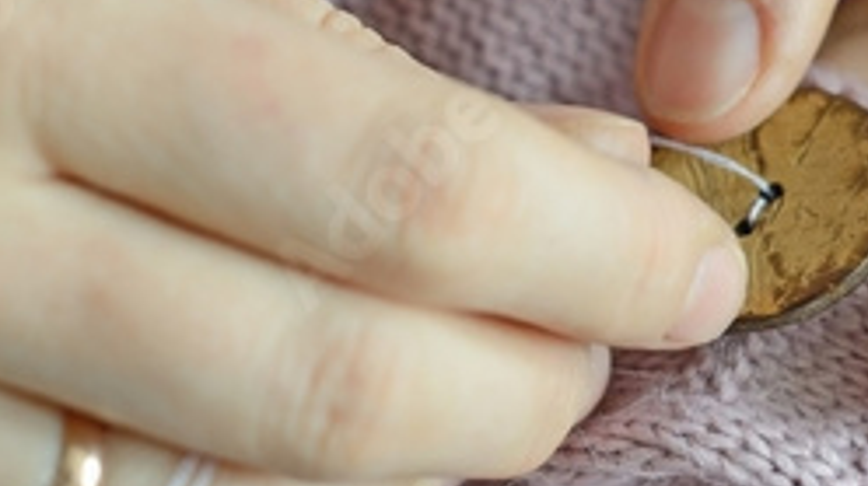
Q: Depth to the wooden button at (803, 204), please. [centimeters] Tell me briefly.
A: Looks like 32.4cm.
